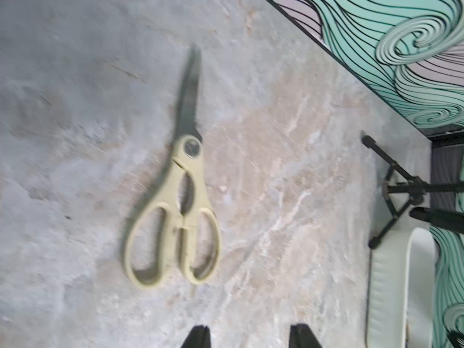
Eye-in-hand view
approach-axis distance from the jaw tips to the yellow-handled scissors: 0.14 metres
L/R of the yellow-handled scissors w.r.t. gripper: Left
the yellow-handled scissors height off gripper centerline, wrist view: Up: 0.03 metres
